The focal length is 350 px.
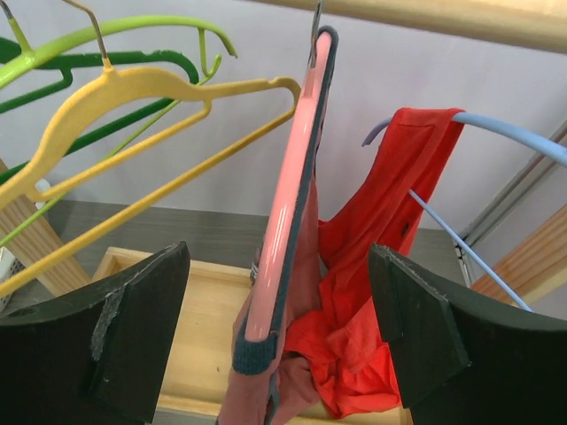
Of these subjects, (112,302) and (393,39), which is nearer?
(112,302)

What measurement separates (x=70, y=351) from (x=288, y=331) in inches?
19.76

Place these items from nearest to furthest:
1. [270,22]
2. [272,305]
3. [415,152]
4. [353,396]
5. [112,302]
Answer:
1. [112,302]
2. [272,305]
3. [415,152]
4. [270,22]
5. [353,396]

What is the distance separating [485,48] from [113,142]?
601mm

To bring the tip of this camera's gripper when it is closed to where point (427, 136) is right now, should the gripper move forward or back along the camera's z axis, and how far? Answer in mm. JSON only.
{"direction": "forward", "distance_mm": 151}

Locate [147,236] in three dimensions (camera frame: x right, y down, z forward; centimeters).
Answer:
(-28.2, 5.1, 70.9)

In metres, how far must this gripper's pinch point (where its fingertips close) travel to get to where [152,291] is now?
0.057

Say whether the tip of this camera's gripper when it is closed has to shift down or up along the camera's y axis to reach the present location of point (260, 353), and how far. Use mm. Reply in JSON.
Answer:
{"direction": "down", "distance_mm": 50}

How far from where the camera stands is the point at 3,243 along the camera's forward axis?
0.355 meters

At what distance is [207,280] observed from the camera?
0.651m

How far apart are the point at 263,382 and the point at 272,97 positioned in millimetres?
449

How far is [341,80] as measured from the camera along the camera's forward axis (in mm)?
509

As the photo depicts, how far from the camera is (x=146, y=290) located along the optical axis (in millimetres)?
104

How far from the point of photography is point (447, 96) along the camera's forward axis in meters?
0.521

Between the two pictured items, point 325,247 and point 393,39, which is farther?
point 325,247

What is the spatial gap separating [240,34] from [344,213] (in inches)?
10.90

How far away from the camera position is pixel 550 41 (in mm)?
157

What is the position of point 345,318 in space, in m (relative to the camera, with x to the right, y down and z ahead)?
(0.088, 0.153, 0.500)

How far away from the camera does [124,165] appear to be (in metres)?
0.655

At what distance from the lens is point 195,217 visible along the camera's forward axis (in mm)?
751

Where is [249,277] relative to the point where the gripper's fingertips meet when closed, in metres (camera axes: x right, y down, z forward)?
(-0.061, 0.100, 0.476)

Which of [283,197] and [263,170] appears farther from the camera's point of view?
[263,170]

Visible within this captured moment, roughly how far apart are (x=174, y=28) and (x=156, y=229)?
0.404 metres

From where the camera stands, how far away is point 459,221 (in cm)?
77.1

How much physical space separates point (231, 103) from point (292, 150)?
389 mm

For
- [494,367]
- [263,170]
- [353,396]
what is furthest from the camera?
[263,170]

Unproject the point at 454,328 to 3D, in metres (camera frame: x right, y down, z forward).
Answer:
(0.038, 0.026, 0.076)
